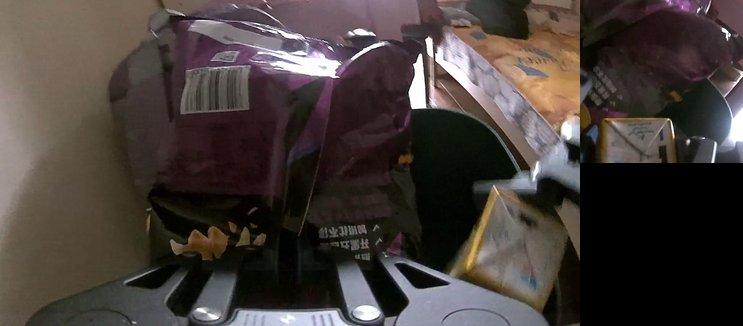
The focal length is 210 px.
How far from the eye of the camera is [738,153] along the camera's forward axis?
0.08m

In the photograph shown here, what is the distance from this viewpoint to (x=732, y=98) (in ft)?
2.12

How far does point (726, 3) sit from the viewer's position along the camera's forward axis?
0.58 m

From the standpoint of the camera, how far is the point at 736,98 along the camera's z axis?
63.5 cm

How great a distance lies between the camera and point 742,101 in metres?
0.63

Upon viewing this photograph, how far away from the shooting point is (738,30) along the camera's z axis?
0.59 m
